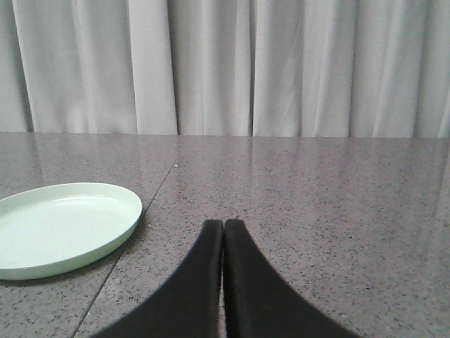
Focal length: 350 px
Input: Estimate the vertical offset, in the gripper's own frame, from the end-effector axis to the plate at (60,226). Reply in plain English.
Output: The up/down move of the end effector in its own frame that lines it up with the plate at (60,226) is 13.6 cm down.
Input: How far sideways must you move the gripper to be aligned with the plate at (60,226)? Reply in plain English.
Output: To be in line with the plate at (60,226), the fingertips should slide 17.6 cm left.
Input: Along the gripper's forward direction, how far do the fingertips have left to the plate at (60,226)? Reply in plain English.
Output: Moving straight along its axis, the tool tip reaches the level of the plate at (60,226) after 22.8 cm.
